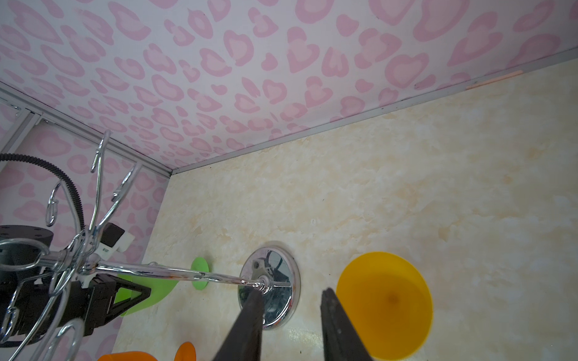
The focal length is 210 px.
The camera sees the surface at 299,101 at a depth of 49.6 centimeters.
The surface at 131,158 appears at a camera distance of 77.7 centimeters.
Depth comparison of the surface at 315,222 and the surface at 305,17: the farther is the surface at 315,222.
